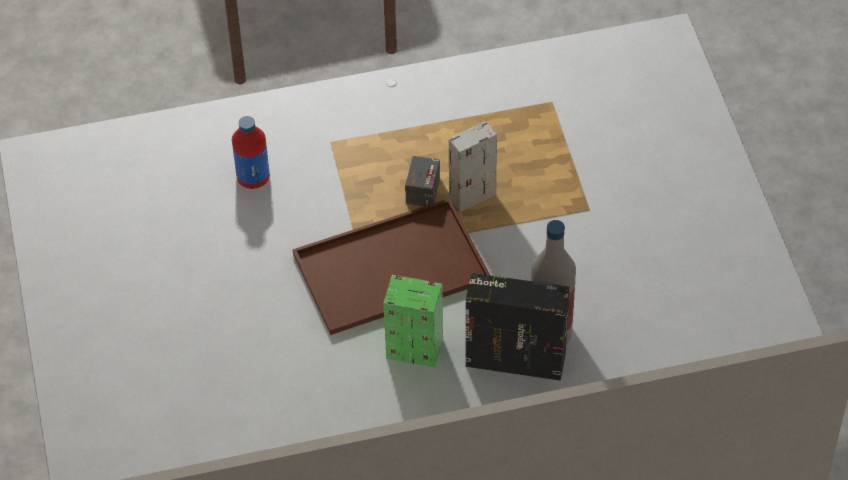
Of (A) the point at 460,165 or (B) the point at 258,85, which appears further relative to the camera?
(B) the point at 258,85

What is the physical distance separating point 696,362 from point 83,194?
3.946 ft

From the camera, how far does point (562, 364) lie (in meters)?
3.84

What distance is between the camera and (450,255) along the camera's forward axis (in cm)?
402.8

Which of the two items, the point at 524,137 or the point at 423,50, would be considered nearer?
the point at 524,137

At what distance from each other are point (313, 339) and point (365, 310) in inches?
4.27

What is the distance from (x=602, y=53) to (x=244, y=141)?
29.69 inches

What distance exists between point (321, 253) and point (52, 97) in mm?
1590

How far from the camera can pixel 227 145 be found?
4.20 meters

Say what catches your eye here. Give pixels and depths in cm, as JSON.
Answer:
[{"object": "box", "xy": [413, 320], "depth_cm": 378.6}, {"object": "bottle", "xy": [250, 154], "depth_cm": 405.8}]

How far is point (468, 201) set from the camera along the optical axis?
13.387ft

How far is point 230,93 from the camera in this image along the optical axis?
17.728 ft

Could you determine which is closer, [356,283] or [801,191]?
[356,283]

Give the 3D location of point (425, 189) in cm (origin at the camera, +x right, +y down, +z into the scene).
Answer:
(0.3, -9.2, 406.1)

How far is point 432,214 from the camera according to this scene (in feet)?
13.41

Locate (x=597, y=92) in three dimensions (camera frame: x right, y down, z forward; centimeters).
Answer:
(33.3, -28.3, 426.8)

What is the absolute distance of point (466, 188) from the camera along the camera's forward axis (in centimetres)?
404.7

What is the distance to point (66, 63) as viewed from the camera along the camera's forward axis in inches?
215.45
